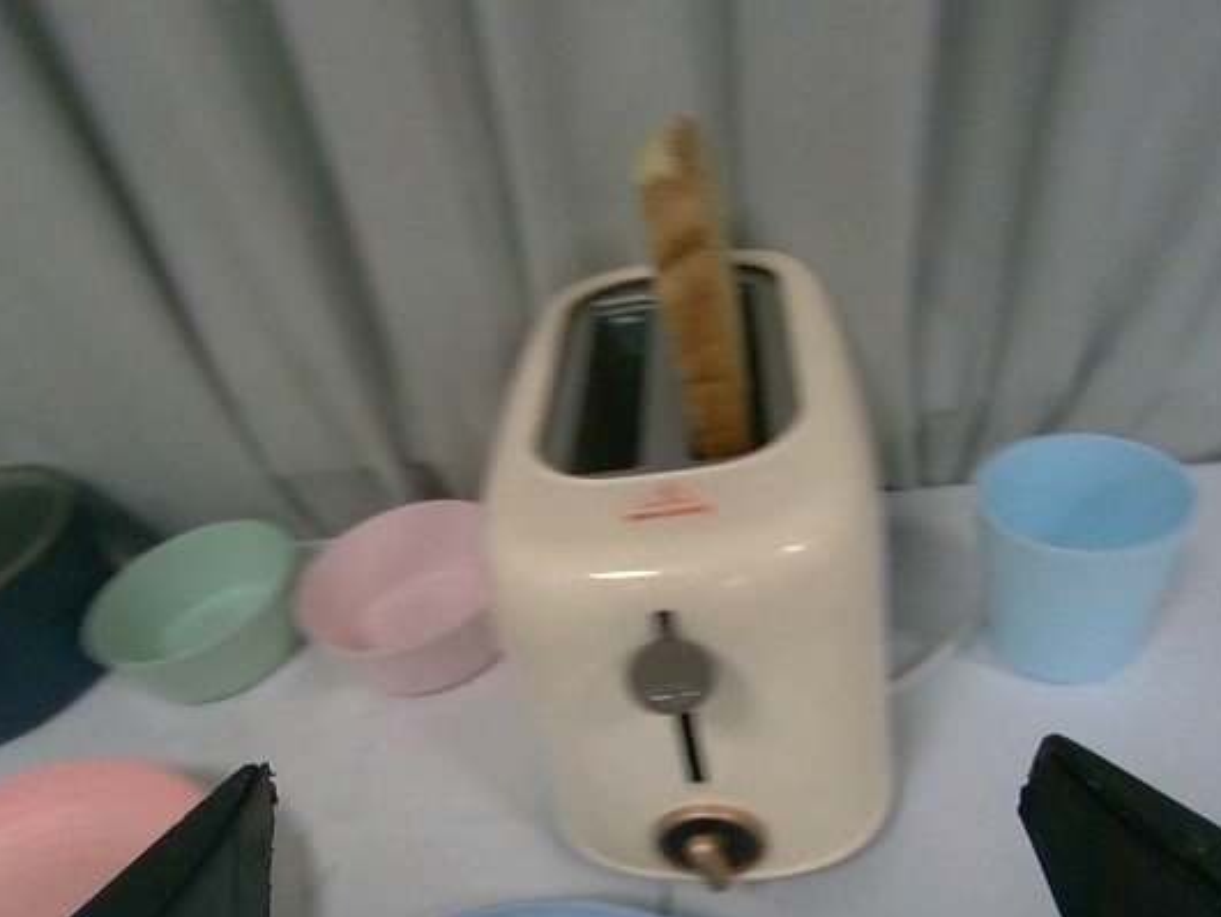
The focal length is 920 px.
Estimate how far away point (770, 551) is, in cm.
25.2
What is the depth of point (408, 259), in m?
0.414
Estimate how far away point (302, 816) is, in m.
0.422
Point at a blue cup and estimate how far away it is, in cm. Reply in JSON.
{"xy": [1083, 512], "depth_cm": 37.5}
